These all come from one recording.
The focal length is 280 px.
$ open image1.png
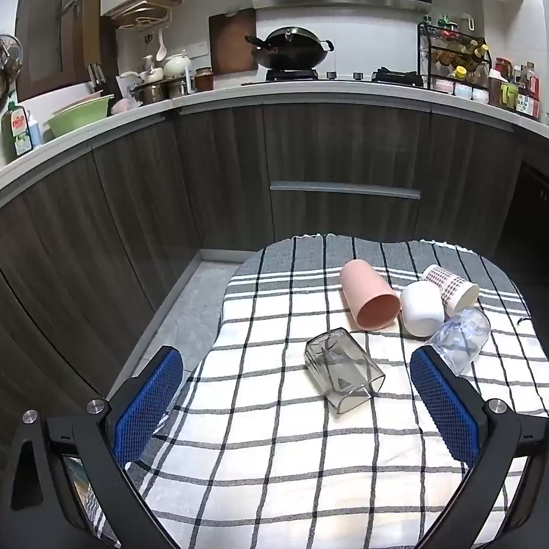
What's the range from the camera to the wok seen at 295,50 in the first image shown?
Somewhere near 0.836 meters.
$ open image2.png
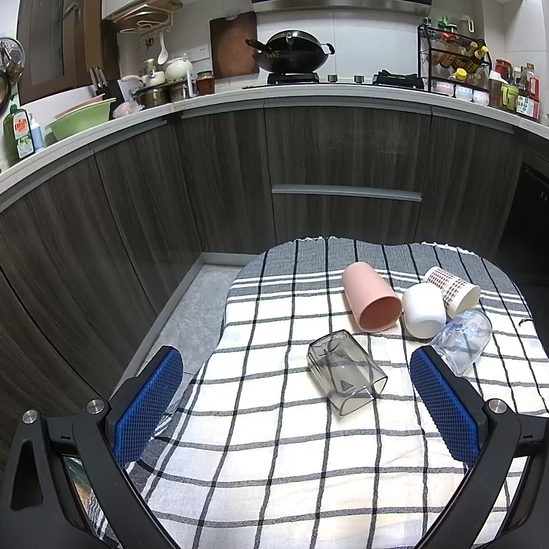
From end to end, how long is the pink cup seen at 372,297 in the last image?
It's about 0.121 meters long.
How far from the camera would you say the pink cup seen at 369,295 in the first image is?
It's about 0.377 meters away.
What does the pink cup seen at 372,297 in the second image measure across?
Around 0.068 meters across.
